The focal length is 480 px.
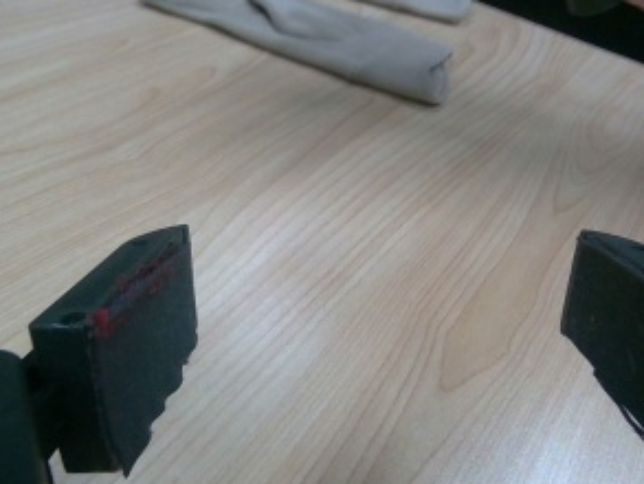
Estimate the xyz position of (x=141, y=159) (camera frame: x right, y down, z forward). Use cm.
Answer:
(-8.9, -4.1, 23.8)

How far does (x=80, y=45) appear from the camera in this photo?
0.31m

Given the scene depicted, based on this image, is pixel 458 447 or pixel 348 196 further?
pixel 348 196

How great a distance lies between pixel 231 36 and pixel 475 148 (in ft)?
0.63

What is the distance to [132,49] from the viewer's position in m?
0.31

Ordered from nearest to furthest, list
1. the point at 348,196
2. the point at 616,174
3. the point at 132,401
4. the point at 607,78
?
the point at 132,401 → the point at 348,196 → the point at 616,174 → the point at 607,78

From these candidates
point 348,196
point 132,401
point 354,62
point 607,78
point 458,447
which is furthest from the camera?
point 607,78

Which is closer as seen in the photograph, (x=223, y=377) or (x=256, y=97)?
(x=223, y=377)

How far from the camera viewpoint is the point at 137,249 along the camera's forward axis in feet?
0.29

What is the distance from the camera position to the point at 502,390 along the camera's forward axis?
0.17 m

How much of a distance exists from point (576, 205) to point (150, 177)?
21.8 centimetres

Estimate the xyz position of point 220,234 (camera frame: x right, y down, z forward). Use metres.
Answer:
(-0.044, -0.003, 0.209)

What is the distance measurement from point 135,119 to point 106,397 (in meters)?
0.22

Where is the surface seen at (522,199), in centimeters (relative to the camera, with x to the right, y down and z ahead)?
(10.5, -2.3, 24.7)

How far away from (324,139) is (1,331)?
0.17 m

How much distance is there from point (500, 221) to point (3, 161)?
240 mm

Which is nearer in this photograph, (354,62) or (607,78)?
(354,62)

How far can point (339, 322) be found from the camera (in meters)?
0.18

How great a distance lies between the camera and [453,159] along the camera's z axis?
0.27m

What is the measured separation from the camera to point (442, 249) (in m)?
0.22

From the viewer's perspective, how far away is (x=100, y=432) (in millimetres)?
68

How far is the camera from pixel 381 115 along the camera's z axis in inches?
11.35
